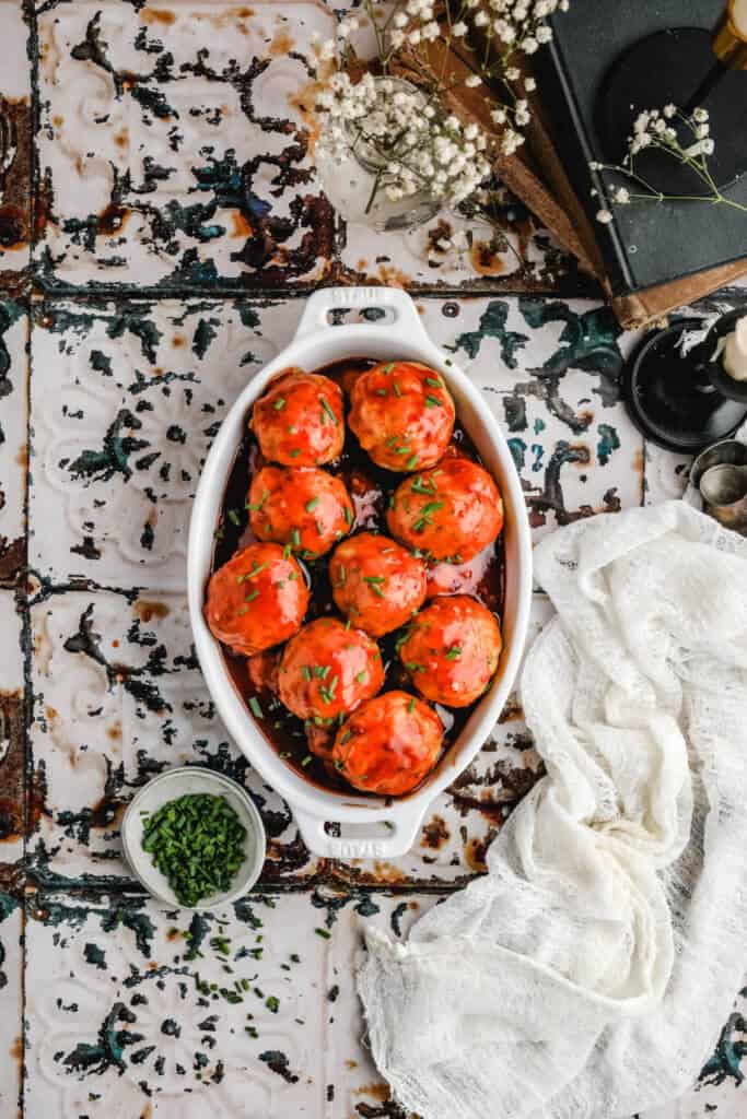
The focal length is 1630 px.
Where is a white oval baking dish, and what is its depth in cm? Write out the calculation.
Location: (518, 569)
Endpoints: (353, 856), (366, 287)
Apparent size = √((366 - 353)² + (856 - 287)²) = 569 px
True size ≈ 28.2 cm
Depth = focal length · true size / apparent size = 1630 · 28.2 / 569 = 80.8 cm
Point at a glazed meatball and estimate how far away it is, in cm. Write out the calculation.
Location: (447, 510)
Endpoints: (386, 521), (502, 502)
Apparent size = √((502 - 386)² + (521 - 502)²) = 118 px
True size ≈ 5.7 cm
Depth = focal length · true size / apparent size = 1630 · 5.7 / 118 = 78.7 cm
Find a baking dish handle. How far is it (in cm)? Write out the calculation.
Location: (361, 304)
Endpoints: (305, 308), (419, 315)
Apparent size = √((419 - 305)² + (315 - 308)²) = 114 px
True size ≈ 5.7 cm
Depth = focal length · true size / apparent size = 1630 · 5.7 / 114 = 81.5 cm
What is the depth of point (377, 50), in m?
0.872
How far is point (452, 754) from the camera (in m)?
0.821
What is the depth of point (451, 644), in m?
0.790
